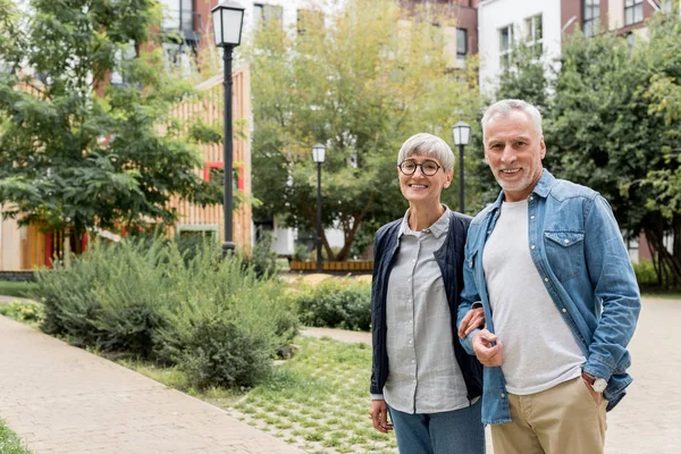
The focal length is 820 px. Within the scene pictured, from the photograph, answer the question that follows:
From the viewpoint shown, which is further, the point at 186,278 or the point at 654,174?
the point at 654,174

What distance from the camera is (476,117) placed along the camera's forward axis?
101 feet

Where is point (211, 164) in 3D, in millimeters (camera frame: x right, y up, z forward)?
(-3640, 1780, 23234)

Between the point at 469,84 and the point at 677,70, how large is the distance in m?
13.6

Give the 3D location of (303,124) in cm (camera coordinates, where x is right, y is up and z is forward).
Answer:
(-147, 410, 3284)

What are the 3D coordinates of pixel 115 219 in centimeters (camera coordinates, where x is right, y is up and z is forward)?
(-545, 18, 1988)

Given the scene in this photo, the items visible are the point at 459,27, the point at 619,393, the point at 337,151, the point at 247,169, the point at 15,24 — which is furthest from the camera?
the point at 459,27

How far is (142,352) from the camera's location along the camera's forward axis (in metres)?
10.6

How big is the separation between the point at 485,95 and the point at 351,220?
11.9 metres

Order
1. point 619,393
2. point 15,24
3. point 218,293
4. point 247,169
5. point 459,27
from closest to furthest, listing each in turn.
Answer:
point 619,393
point 218,293
point 15,24
point 247,169
point 459,27

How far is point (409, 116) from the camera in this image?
108ft

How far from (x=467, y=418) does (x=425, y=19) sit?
3561 centimetres

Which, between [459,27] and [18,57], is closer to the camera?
[18,57]

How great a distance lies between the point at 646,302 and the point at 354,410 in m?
15.6

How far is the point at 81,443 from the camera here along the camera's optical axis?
600 centimetres

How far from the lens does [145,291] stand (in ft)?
33.9

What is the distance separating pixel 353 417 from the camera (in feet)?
23.0

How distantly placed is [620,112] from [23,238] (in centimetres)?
1919

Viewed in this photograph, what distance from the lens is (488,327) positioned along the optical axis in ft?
9.74

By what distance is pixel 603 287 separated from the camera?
2773 millimetres

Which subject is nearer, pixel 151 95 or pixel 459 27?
pixel 151 95

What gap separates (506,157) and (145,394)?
5.80 m

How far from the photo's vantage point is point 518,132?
295cm
